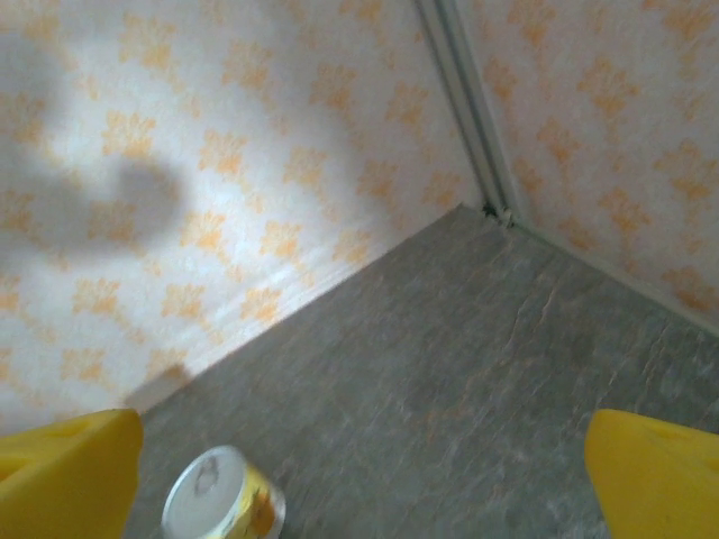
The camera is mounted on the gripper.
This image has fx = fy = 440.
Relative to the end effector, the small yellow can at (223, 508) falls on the left.
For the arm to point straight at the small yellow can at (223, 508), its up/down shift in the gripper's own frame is 233 millimetres down.
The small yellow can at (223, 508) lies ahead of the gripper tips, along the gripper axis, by 145 millimetres.
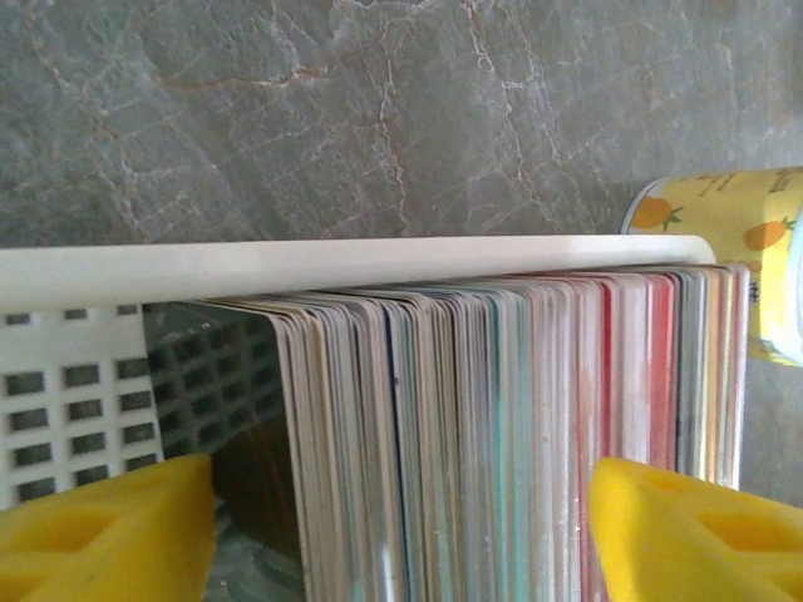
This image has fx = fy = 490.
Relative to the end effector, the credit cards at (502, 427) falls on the right.
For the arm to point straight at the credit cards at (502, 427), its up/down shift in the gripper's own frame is 8 millimetres up.
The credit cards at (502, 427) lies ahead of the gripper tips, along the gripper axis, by 7 millimetres.
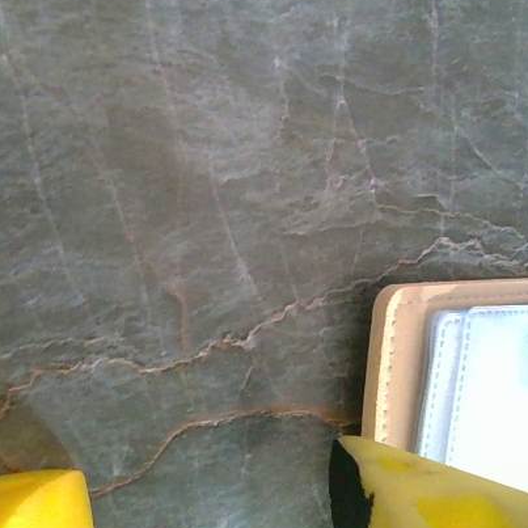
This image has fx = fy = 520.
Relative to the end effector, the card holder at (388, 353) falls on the right.
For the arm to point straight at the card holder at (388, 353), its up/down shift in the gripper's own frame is 16 millimetres up.
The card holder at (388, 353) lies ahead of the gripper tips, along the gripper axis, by 13 millimetres.
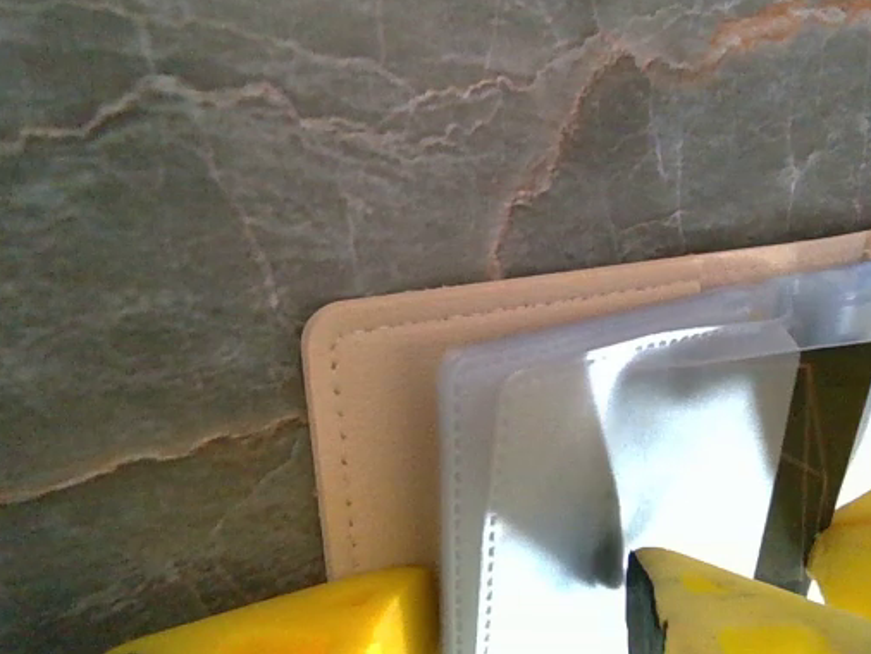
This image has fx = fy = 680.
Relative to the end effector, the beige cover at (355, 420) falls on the left.
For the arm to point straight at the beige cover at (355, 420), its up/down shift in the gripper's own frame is 27 millimetres up.
